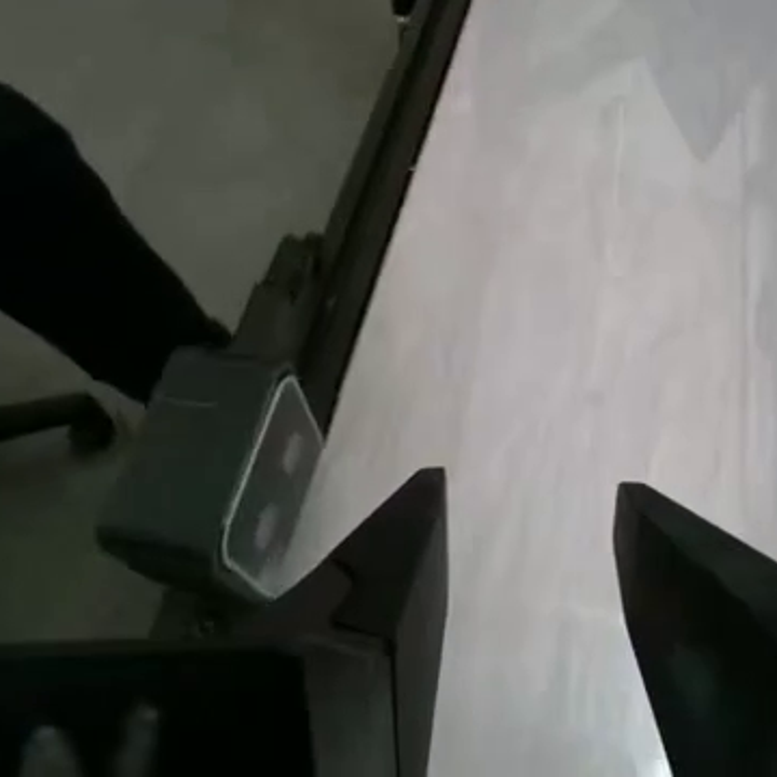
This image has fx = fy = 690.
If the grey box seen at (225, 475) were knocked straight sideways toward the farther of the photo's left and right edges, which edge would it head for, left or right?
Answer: Right
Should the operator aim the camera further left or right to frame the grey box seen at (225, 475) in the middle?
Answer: Left
